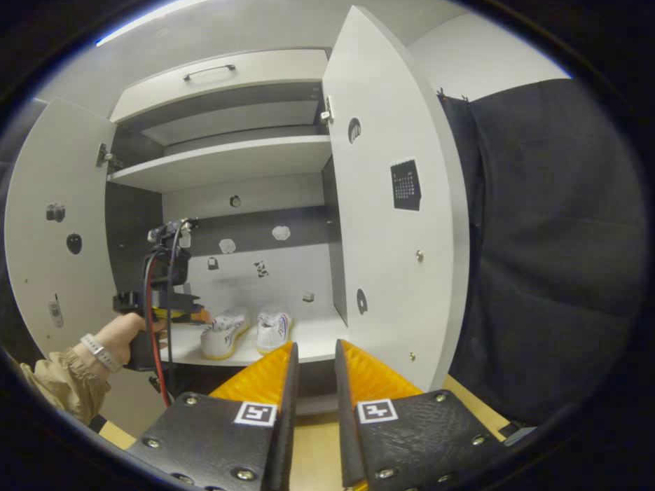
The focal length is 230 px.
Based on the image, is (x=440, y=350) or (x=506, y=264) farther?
(x=506, y=264)

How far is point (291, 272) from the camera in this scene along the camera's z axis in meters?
0.62

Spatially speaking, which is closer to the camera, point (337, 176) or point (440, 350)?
point (440, 350)

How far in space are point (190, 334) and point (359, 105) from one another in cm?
61.5

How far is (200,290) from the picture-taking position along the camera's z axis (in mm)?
573

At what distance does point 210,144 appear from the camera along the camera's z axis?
1.786 ft

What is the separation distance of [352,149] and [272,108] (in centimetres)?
35.6

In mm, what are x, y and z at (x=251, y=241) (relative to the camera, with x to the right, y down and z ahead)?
(-208, -12, 596)

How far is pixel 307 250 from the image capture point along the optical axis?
621 millimetres

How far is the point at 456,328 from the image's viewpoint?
0.12 meters

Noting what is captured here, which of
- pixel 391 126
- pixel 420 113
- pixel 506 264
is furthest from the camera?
pixel 506 264

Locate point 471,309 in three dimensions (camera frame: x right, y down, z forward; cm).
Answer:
(65.5, 32.3, 83.1)

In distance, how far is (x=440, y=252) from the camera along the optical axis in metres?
0.12

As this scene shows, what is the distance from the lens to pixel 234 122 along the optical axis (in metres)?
0.49

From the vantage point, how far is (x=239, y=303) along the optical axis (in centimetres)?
59.4

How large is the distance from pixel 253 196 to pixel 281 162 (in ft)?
0.59

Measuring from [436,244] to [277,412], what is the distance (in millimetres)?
128

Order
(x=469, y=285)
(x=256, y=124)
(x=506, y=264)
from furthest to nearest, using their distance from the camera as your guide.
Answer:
(x=469, y=285), (x=506, y=264), (x=256, y=124)

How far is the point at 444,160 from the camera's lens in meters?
0.10

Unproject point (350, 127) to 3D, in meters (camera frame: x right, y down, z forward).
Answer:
(0.031, -0.166, 0.244)

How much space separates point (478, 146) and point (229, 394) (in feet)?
3.72

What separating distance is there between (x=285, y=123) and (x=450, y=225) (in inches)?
24.30

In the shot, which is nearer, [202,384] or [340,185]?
[340,185]
